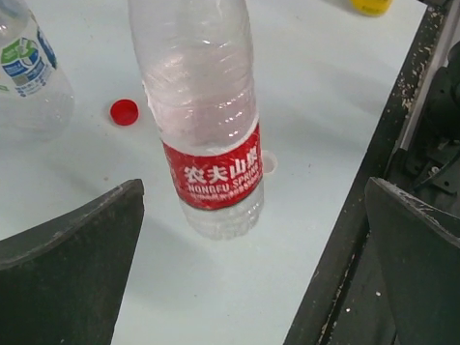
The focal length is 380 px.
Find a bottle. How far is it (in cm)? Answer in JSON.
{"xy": [188, 12], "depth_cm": 17.1}
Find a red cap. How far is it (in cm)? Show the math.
Position in the image: (124, 110)
Edges: (110, 112), (137, 112)
Size in the image = 137 - 110 = 27 px
Physical size ≈ 3.1 cm
Distance from the camera = focal length × physical size / size in the image = 380 × 3.1 / 27 = 43.6 cm
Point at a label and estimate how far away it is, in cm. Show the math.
Position in the image: (210, 183)
Edges: (173, 180), (261, 162)
Size in the image = √((261 - 173)² + (180 - 162)²) = 90 px
Physical size ≈ 5.8 cm
Distance from the camera = focal length × physical size / size in the image = 380 × 5.8 / 90 = 24.5 cm
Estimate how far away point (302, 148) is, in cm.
47.0
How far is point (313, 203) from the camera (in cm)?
43.7
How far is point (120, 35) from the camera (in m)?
0.519
